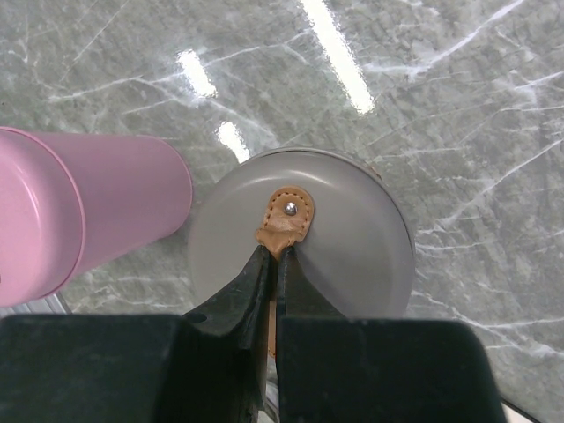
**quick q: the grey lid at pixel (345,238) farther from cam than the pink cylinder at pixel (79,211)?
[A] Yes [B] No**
B

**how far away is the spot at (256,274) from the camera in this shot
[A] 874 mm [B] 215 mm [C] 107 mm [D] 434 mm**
C

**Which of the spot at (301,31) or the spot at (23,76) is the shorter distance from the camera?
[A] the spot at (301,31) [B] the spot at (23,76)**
A

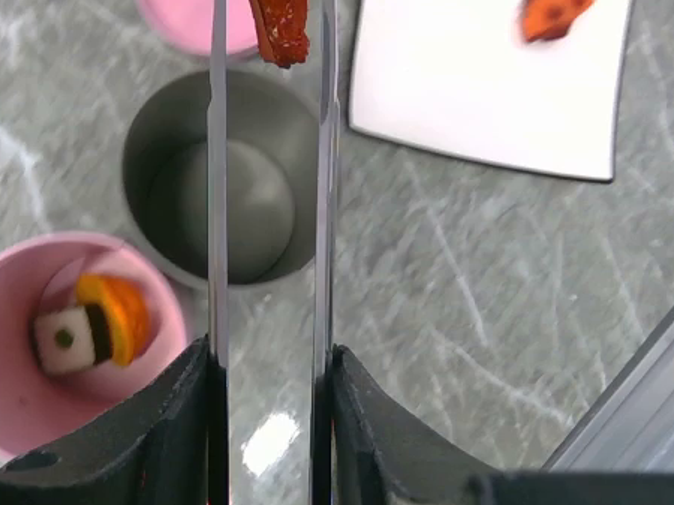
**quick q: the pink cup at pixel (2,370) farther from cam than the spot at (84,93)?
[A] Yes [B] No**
B

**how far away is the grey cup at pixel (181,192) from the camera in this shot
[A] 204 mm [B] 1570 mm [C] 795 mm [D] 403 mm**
D

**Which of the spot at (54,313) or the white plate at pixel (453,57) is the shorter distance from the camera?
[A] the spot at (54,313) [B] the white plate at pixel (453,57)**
A

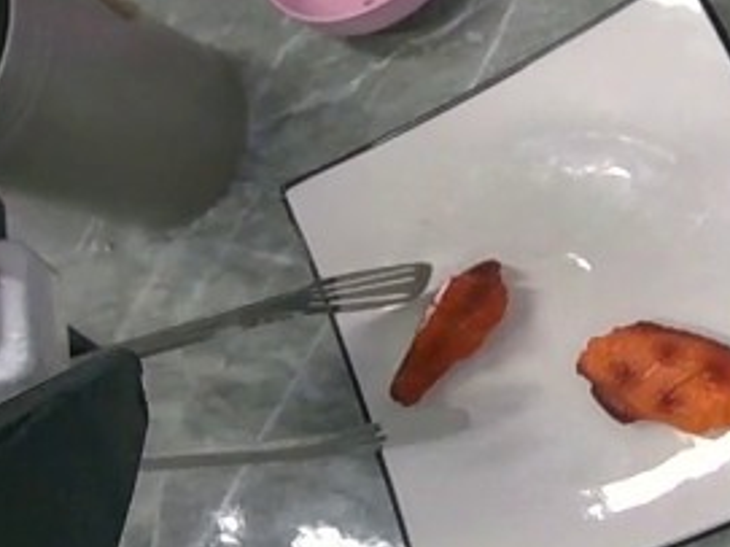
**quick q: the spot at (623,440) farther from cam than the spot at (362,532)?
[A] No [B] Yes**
A

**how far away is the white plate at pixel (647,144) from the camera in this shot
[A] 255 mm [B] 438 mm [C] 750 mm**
B

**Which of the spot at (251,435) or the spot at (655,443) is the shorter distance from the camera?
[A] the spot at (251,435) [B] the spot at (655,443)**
B

